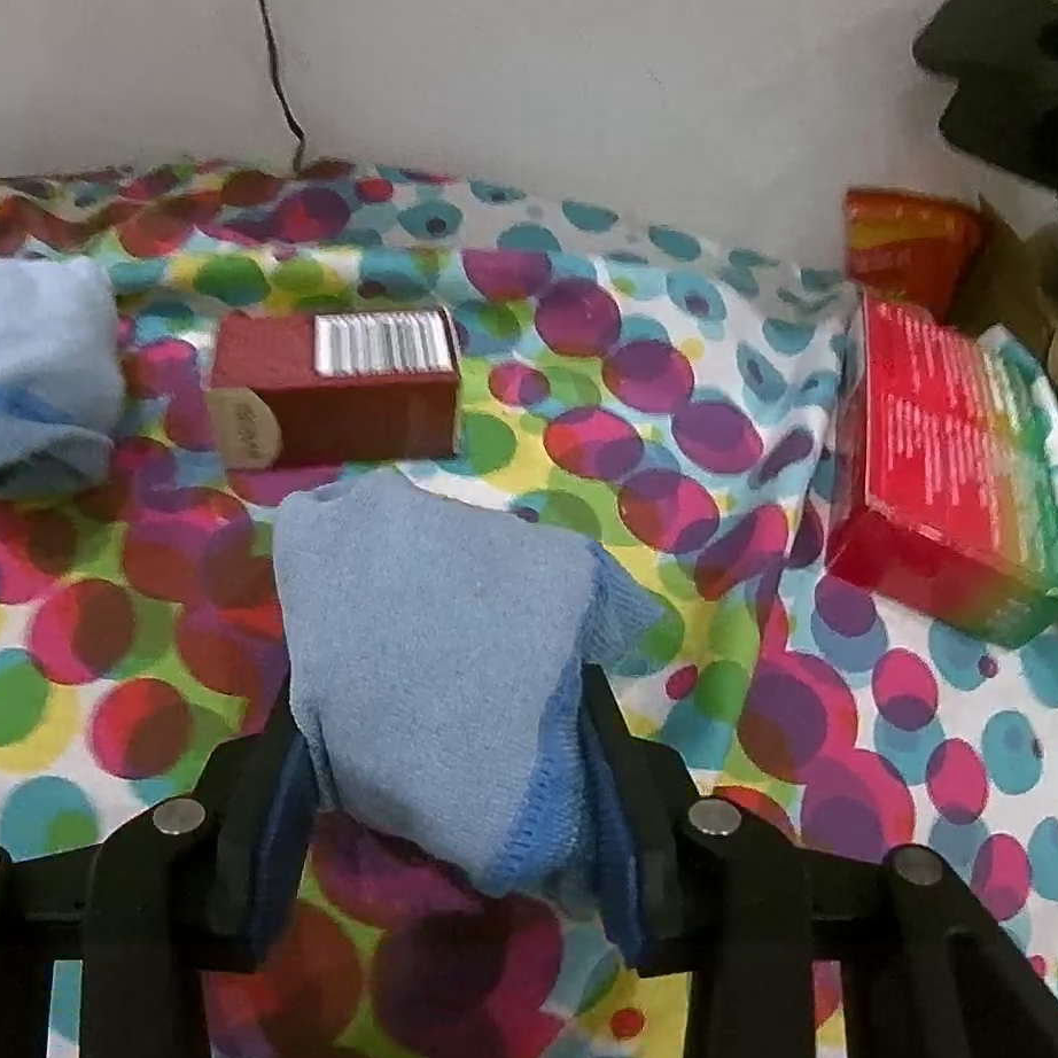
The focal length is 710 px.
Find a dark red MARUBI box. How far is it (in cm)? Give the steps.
Position in the image: (304, 389)
Endpoints: (206, 392), (459, 386)
Span in pixels = sqrt((459 - 206)^2 + (392 - 386)^2) = 253 px
Actual span ≈ 6.0 cm
Distance = focal length * actual span / span in pixels = 710 * 6.0 / 253 = 16.8 cm
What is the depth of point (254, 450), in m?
0.173
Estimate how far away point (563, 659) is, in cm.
9.5
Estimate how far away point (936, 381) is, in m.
0.180
